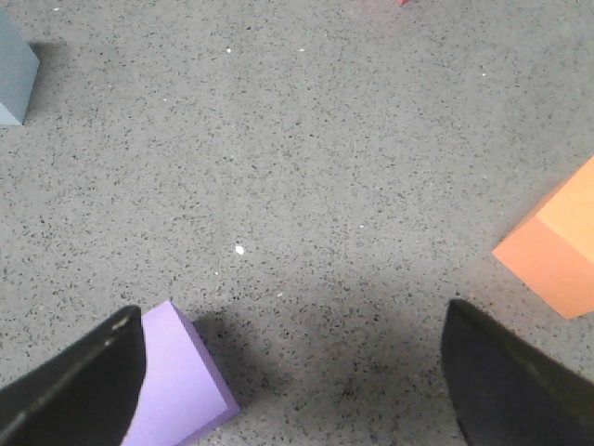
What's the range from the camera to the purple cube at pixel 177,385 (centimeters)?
21.1 centimeters
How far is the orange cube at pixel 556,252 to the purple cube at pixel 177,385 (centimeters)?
20.8 centimeters
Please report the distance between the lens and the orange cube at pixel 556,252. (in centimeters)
25.1 centimeters
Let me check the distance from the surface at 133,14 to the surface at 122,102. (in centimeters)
8.9 centimeters
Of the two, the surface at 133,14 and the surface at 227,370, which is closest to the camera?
the surface at 227,370
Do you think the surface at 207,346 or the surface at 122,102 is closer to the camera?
the surface at 207,346
